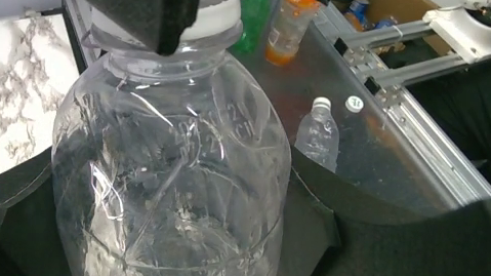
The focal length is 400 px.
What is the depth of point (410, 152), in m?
0.73
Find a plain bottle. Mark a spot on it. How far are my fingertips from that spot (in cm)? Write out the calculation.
Where the fingertips would meet: at (176, 133), depth ≈ 14.9 cm
Plain bottle: at (318, 135), depth ≈ 64.8 cm
Ahead = object depth - fingertip depth = 64.8 - 14.9 = 49.9 cm
Right of the fingertips ≈ 20.6 cm
Down from the fingertips ≈ 6.8 cm
Straight-line distance = √(ahead² + right² + down²) = √(49.9² + 20.6² + 6.8²) = 54.4 cm
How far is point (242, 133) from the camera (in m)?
0.09
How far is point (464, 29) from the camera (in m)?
0.89
